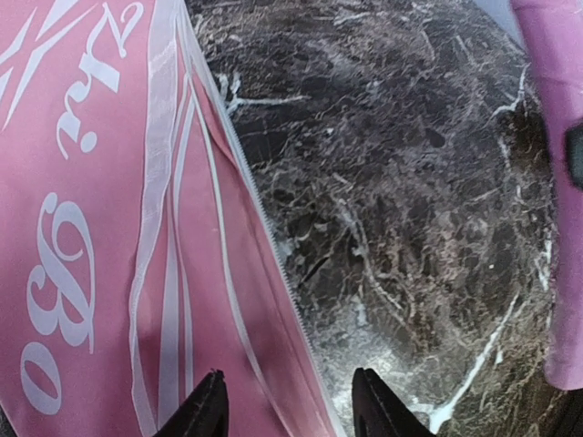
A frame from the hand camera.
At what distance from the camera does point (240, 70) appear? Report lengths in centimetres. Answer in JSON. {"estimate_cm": 18.1}
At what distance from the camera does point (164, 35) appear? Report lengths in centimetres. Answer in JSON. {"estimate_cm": 18.0}
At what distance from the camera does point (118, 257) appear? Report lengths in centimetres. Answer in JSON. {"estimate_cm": 13.6}
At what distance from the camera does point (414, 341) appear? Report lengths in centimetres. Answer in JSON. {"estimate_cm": 14.9}
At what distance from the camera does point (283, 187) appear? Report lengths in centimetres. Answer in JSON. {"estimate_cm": 16.2}
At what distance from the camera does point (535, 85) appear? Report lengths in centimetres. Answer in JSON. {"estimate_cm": 26.3}
